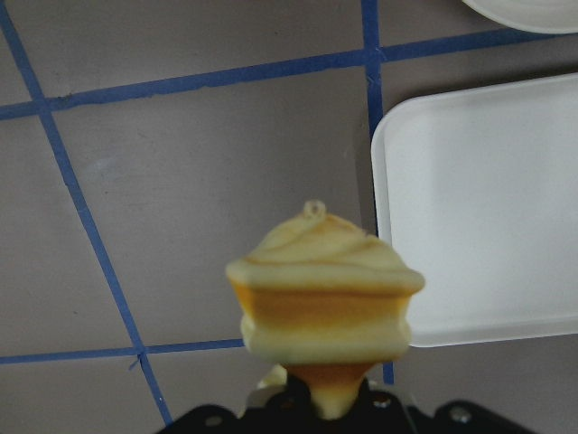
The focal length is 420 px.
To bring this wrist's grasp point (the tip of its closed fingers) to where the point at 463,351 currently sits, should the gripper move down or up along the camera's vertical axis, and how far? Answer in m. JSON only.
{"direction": "down", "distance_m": 0.067}

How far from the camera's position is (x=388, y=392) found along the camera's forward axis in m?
0.12

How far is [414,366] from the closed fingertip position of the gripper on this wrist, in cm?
27.6

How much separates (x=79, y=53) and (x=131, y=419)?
38.0 cm

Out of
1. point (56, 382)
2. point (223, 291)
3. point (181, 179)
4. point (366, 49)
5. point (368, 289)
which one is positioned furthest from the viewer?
point (56, 382)

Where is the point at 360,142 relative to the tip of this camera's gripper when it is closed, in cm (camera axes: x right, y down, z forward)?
(3.7, -11.2, 14.3)

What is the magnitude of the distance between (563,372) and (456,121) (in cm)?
27.9

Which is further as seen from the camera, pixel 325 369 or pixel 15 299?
pixel 15 299

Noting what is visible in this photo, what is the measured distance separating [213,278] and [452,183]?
8.32 inches

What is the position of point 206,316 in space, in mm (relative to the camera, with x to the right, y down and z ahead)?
(-81, 94, 384)

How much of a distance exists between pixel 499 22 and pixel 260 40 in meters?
0.14

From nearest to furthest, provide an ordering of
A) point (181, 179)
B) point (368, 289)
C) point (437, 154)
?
point (368, 289) → point (437, 154) → point (181, 179)

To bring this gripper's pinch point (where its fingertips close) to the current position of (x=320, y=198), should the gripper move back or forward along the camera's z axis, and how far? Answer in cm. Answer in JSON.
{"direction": "forward", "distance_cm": 16.5}

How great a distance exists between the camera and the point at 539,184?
30.9 centimetres

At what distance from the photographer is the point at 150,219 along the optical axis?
340mm

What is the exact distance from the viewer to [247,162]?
0.31 meters

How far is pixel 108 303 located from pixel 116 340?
46mm

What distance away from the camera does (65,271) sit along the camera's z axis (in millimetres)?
369

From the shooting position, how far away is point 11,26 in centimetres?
27.8

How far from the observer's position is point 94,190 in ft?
1.09

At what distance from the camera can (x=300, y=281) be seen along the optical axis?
0.361 feet

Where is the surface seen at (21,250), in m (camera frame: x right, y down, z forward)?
(-0.237, 0.032, 0.361)

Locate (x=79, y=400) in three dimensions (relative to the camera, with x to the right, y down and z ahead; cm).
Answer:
(-23.1, 20.0, 44.7)

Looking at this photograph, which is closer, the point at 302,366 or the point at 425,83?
the point at 302,366

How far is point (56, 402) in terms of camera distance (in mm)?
451

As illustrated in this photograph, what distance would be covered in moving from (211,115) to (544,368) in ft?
1.24

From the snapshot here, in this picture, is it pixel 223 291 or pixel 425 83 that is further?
pixel 223 291
